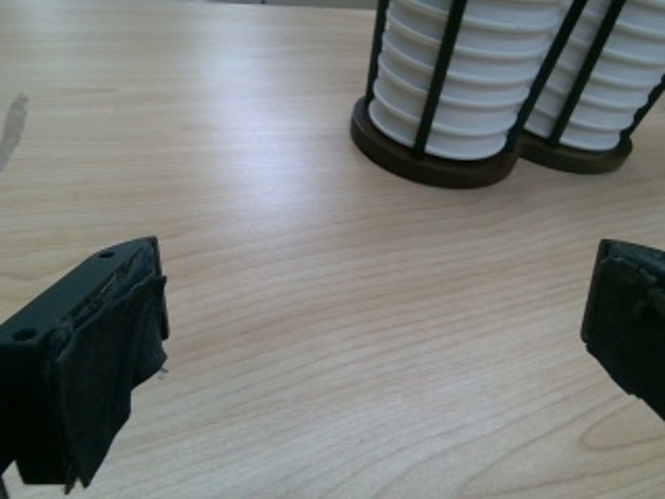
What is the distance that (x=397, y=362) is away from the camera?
16.5 centimetres

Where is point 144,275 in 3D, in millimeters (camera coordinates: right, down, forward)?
(-35, 5, 84)

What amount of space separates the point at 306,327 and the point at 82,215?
4.46 inches

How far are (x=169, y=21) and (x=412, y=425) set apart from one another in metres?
0.39

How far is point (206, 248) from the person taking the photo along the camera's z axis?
0.635 ft

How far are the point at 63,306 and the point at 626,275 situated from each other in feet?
0.31

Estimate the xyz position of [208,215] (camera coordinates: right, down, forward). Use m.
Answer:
(-0.057, -0.016, 0.209)

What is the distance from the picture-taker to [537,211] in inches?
9.98

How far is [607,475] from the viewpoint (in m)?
0.15

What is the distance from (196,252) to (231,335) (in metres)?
0.05

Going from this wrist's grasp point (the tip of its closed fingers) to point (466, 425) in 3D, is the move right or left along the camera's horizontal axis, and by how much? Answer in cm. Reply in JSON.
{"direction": "right", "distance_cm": 3.6}

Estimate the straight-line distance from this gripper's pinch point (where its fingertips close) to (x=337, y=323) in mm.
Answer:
66

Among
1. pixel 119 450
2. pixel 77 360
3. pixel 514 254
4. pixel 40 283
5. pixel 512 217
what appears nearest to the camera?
pixel 77 360

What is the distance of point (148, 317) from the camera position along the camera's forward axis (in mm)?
84

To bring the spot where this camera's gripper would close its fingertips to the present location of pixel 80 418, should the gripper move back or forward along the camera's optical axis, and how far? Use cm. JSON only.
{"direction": "back", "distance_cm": 4.9}

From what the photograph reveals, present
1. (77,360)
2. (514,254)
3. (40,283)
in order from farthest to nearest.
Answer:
(514,254), (40,283), (77,360)

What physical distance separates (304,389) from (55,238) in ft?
0.40

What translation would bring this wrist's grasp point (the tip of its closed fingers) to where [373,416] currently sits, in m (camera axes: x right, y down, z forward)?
(0.004, 0.048, 0.035)

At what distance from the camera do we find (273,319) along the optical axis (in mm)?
171

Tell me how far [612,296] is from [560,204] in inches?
7.76

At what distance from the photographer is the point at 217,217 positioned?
0.685ft

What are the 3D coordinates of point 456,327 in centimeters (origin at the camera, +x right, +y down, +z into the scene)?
(5.0, 3.1, 18.2)

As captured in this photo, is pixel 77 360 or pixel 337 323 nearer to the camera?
pixel 77 360

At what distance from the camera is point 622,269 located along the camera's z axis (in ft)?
0.27

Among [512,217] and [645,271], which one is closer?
[645,271]

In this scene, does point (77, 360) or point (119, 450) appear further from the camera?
point (119, 450)

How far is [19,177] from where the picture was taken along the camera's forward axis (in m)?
0.21
